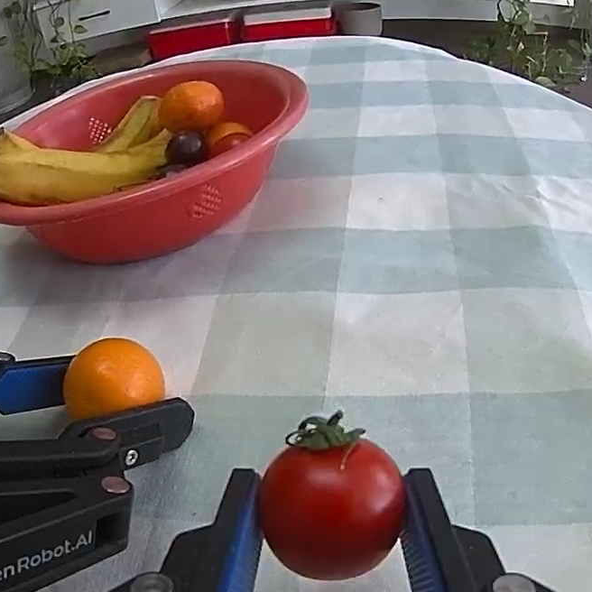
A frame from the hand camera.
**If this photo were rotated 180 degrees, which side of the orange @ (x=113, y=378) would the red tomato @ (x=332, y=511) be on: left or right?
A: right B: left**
B

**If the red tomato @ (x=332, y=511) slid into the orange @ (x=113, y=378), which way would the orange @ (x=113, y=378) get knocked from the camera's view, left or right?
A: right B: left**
B

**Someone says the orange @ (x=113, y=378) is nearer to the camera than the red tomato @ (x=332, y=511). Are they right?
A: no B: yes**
A

